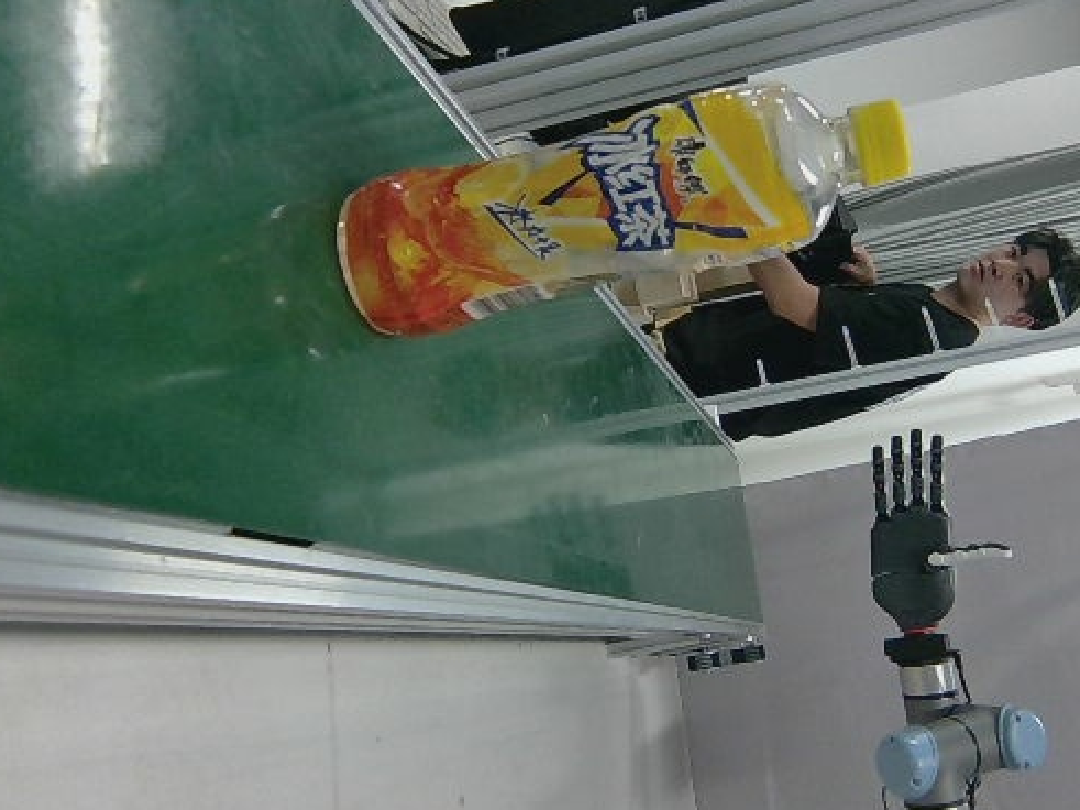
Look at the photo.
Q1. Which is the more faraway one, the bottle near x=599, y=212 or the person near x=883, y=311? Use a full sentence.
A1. In this photo, of the bottle near x=599, y=212 and the person near x=883, y=311, the more distant one is the person.

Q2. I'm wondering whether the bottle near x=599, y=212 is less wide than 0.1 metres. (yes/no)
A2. Yes.

